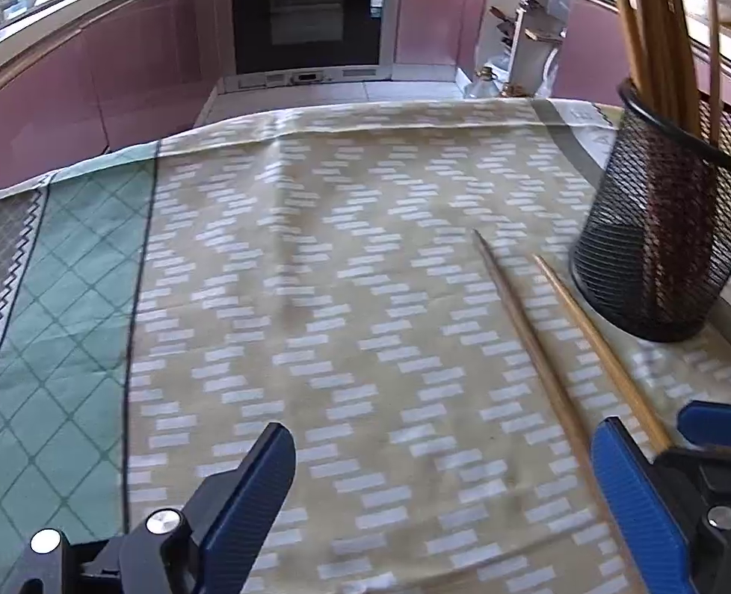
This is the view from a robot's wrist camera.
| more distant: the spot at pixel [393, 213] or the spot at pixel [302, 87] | The spot at pixel [302, 87] |
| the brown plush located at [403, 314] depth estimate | Not in the image |
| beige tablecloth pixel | [322, 269] |
